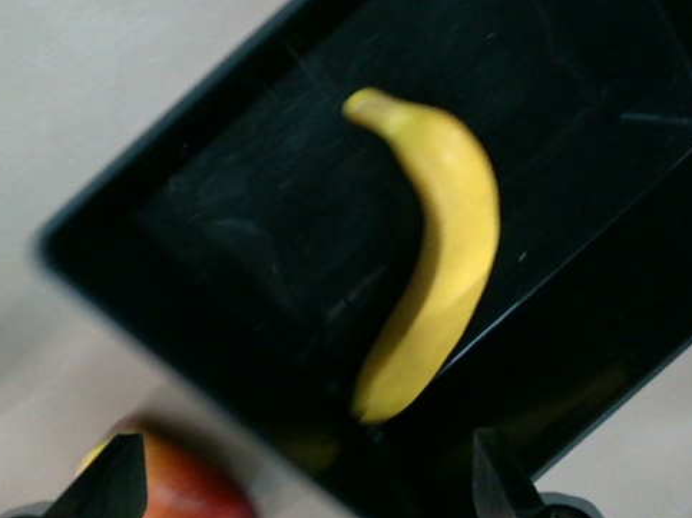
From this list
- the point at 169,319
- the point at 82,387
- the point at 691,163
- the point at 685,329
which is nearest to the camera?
the point at 169,319

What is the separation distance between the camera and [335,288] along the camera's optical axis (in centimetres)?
32.8

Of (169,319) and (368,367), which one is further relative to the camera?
(368,367)

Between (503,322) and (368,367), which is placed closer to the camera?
(368,367)

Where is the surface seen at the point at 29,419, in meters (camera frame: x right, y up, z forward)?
(-0.177, -0.090, 0.313)

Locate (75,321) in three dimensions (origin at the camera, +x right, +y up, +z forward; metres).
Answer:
(-0.146, -0.034, 0.301)

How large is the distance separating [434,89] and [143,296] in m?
0.185

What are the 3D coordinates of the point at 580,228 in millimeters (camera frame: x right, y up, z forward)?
(150, 20, 353)

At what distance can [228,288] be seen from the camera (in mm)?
312

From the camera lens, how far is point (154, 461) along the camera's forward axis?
0.302 m

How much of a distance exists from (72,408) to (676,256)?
13.77 inches

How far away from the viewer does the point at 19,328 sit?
11.64 inches

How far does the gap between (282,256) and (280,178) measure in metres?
0.045

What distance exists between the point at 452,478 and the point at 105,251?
0.704 feet

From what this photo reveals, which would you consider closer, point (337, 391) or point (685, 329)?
point (685, 329)

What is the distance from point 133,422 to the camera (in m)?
0.328

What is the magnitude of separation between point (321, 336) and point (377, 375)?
0.134 feet

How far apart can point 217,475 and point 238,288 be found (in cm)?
10.9

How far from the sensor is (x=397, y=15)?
284 mm

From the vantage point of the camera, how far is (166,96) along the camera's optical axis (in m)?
0.274

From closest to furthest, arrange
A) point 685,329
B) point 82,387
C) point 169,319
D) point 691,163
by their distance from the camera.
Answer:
point 169,319
point 685,329
point 82,387
point 691,163

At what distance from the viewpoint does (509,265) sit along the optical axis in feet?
1.149

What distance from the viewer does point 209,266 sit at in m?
0.306
